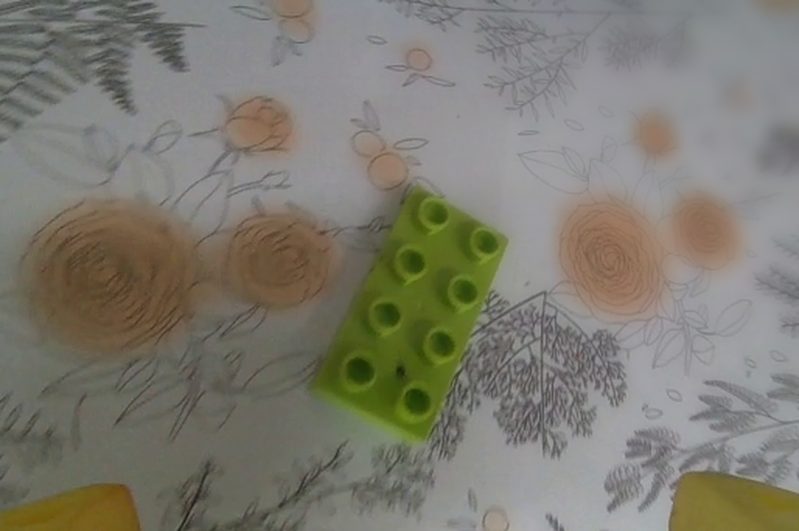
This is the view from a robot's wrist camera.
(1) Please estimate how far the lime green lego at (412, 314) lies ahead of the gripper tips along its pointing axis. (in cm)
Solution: roughly 7 centimeters
